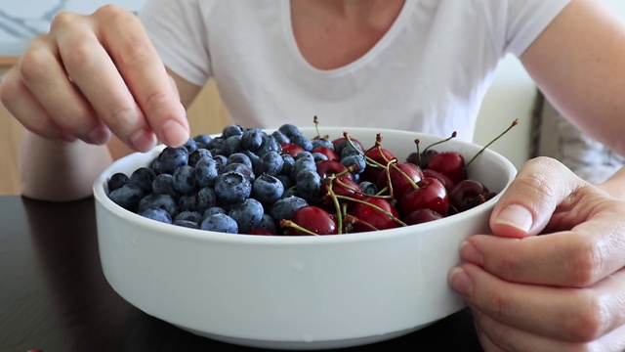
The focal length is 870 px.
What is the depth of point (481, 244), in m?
0.38
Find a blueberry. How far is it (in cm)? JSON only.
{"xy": [158, 203], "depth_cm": 42.5}
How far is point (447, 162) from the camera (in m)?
0.48
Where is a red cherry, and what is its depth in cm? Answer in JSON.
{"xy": [311, 222], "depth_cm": 39.3}
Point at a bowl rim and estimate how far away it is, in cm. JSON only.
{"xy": [289, 241], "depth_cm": 35.2}
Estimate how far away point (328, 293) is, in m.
0.36
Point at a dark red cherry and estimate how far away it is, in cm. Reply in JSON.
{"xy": [374, 215], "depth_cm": 40.1}
